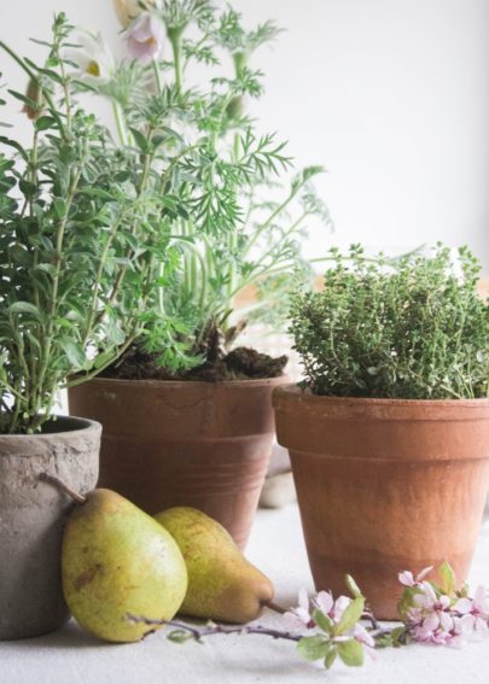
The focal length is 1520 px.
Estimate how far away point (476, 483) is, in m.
0.914
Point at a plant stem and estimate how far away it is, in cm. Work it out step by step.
Position in the image: (217, 629)
Edges: (127, 618), (301, 637)
Span in pixels = sqrt((301 - 127)**2 + (637 - 618)**2) = 175 px
Real span ~ 9.3 cm
Depth = focal length * real span / span in pixels = 1520 * 9.3 / 175 = 80.8 cm
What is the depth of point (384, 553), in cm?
89.7
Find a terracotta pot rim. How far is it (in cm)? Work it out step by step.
Position in the image: (188, 383)
Edges: (89, 383), (283, 380)
Span in pixels = sqrt((283 - 89)**2 + (383 - 380)**2) = 194 px
Real span ~ 12.7 cm
Depth = focal length * real span / span in pixels = 1520 * 12.7 / 194 = 99.5 cm
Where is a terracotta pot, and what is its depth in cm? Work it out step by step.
Position in the image: (185, 443)
Edges: (71, 409), (265, 467)
Span in pixels = sqrt((265 - 71)**2 + (467 - 409)**2) = 202 px
Real span ~ 13.3 cm
Depth = focal length * real span / span in pixels = 1520 * 13.3 / 202 = 100.1 cm
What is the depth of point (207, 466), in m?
1.000
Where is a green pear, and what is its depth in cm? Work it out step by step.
Position in the image: (120, 567)
Edges: (93, 491), (143, 636)
Span in pixels = sqrt((143 - 93)**2 + (636 - 491)**2) = 153 px
Real span ~ 8.4 cm
Depth = focal length * real span / span in pixels = 1520 * 8.4 / 153 = 83.5 cm
